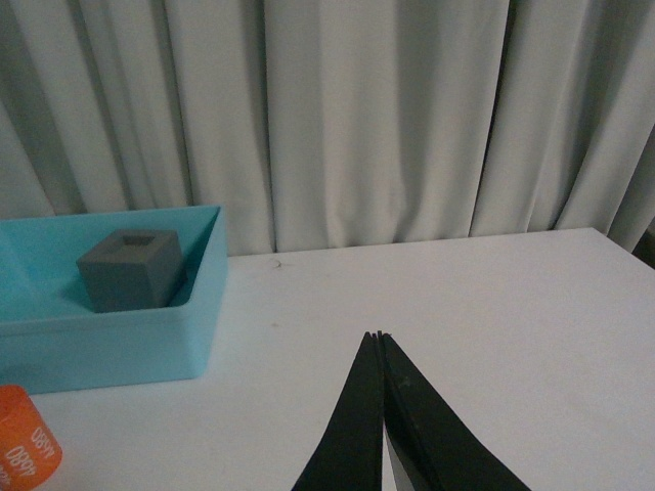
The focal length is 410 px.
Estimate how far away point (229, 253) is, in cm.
66.3
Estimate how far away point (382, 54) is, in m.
0.532
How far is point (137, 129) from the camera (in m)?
0.524
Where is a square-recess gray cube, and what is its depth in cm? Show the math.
Location: (133, 271)
Edges: (81, 273), (183, 264)
Apparent size = √((183 - 81)² + (273 - 264)²) = 102 px
Real size ≈ 12.6 cm
Depth = focal length × real size / apparent size = 410 × 12.6 / 102 = 50.6 cm
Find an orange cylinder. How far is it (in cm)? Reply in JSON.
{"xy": [31, 452], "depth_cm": 33.1}
